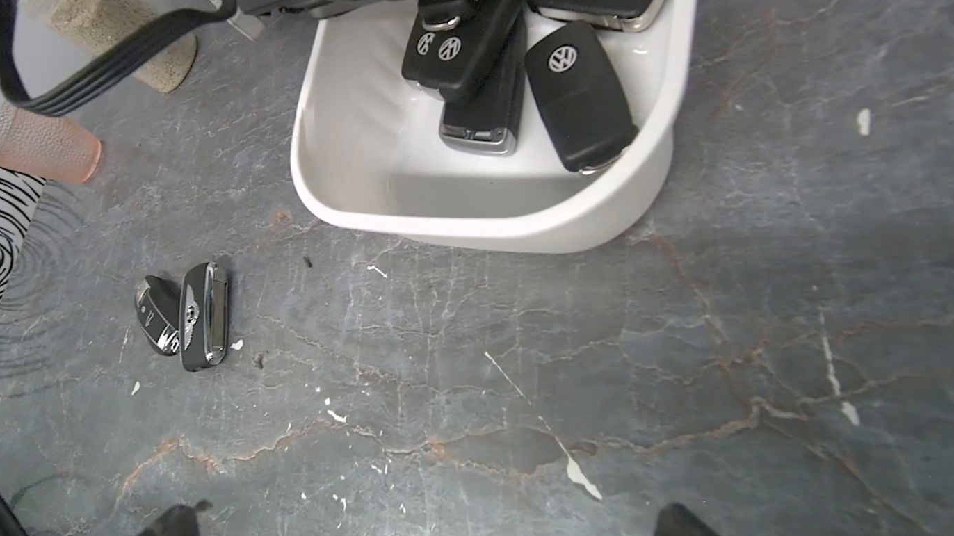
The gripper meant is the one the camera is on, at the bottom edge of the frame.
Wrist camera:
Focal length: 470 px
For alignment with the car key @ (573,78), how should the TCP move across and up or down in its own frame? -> 2.4 inches right and 2.3 inches up
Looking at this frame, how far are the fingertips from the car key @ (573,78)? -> approx 6.8 inches
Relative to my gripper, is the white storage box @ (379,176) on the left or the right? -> Left!
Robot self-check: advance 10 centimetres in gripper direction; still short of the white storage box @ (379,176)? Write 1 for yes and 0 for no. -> 1
